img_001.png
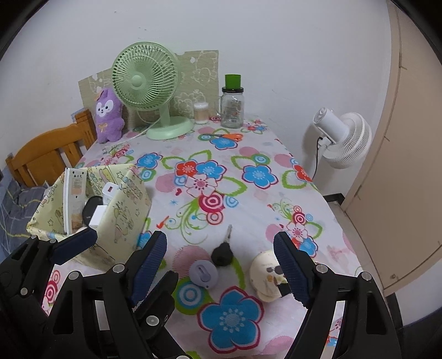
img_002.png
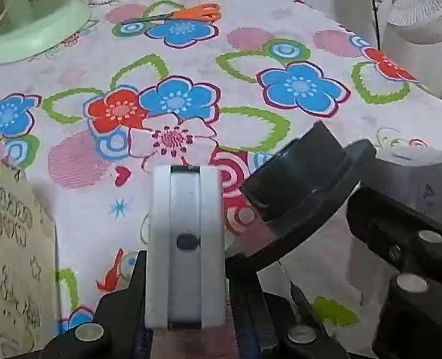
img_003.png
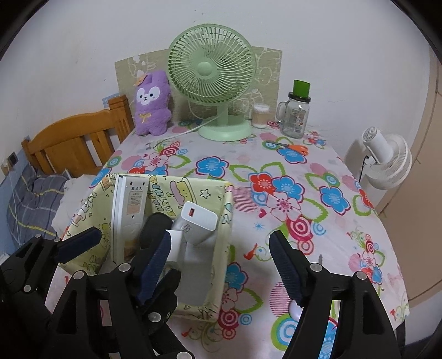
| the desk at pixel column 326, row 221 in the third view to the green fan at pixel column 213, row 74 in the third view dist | 37.9 cm |
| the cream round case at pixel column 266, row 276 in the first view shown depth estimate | 20.5 cm |
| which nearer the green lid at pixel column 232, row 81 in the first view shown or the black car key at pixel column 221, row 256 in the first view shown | The black car key |
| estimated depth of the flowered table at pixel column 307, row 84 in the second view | 32.7 cm |
